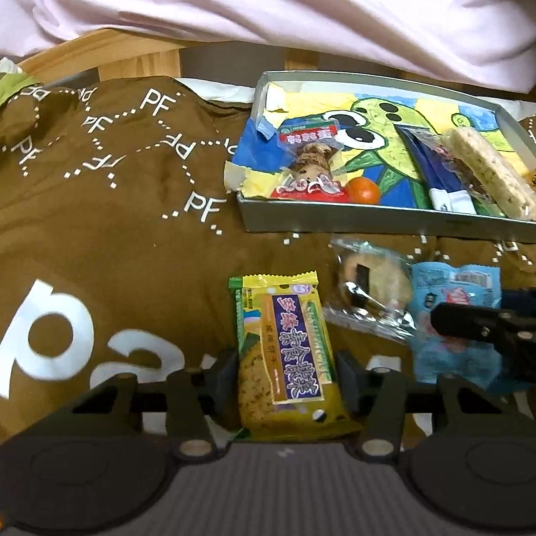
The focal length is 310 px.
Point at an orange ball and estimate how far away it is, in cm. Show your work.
Pixel: (363, 190)
Opposite edges: (344, 189), (380, 191)
Size in the image = √((380 - 344)² + (191 - 189)²) = 36 px
True size ≈ 2.7 cm
Distance = focal length · true size / size in the image = 310 · 2.7 / 36 = 23.2 cm
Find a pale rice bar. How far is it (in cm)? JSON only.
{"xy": [490, 172], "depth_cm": 24.7}
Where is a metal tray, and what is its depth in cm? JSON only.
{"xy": [410, 225], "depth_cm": 22.0}
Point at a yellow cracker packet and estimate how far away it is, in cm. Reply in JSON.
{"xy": [285, 356], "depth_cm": 13.9}
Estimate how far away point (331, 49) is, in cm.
31.4
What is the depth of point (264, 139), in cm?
27.7
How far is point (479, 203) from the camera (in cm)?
23.1
